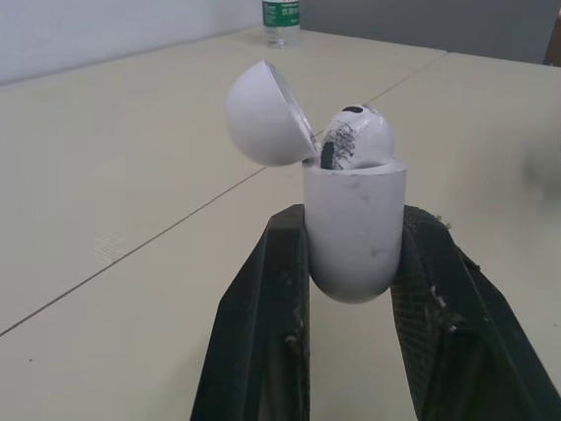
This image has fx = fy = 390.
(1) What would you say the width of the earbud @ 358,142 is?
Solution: 1.3 cm
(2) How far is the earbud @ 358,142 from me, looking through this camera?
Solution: 7.2 cm
